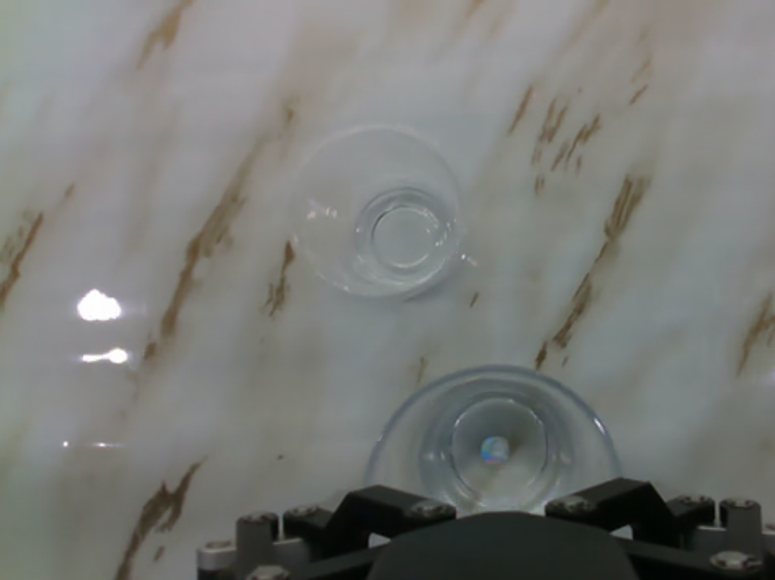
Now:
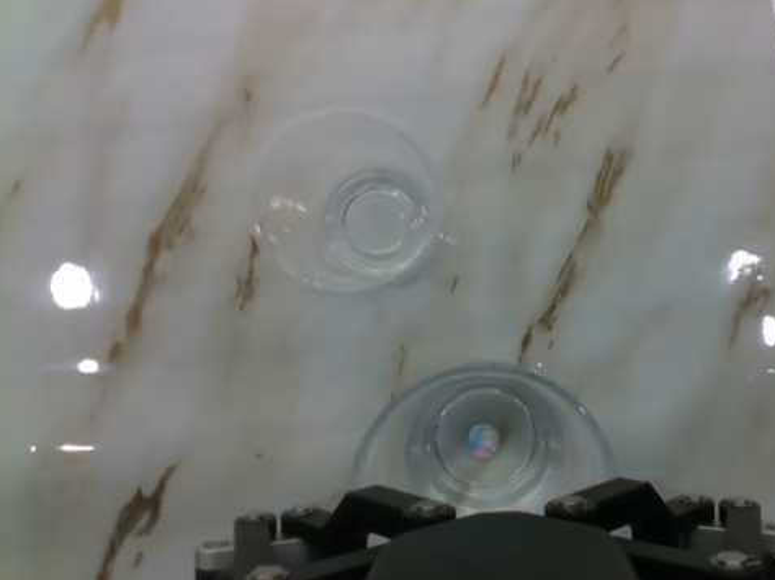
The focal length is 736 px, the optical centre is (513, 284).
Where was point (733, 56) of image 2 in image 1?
[750, 93]
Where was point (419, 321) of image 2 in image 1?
[440, 333]
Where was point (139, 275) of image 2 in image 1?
[177, 279]
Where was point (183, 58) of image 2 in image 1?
[230, 77]
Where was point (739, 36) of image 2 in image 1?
[756, 74]
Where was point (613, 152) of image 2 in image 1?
[632, 180]
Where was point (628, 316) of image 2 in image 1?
[642, 337]
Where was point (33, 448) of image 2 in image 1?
[65, 443]
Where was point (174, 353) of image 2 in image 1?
[205, 355]
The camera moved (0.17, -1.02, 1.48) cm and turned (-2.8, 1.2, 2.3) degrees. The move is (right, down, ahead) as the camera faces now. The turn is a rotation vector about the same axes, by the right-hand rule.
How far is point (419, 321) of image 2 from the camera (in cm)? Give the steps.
Same point in image 1: (440, 333)
Lens distortion: small
With the camera's turn undone = (440, 333) rotated by (2.8, -1.2, -2.3) degrees = (426, 300)
Disparity in y = 300 - 321 = -21 px
Pixels from centre = 300 - 284 = 16 px
Depth = (focal length × move down - pixels from centre × move ahead) / disparity = (736 × (-1.02) - 16 × 1.48) / (-21) = (-750.72 - 23.68) / (-21) = -774.4 / (-21) = 36.9 cm
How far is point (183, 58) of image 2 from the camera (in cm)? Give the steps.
Same point in image 1: (230, 77)
Lens distortion: small
With the camera's turn undone = (230, 77) rotated by (2.8, -1.2, -2.3) degrees = (199, 48)
Disparity in x = 199 - 183 = 16 px
Pixels from centre = 199 - 513 = -314 px
Depth = (focal length × move right - pixels from centre × move ahead) / disparity = (736 × 0.17 - (-314) × 1.48) / 16 = (125.12 - (-464.72)) / 16 = 589.84 / 16 = 36.9 cm
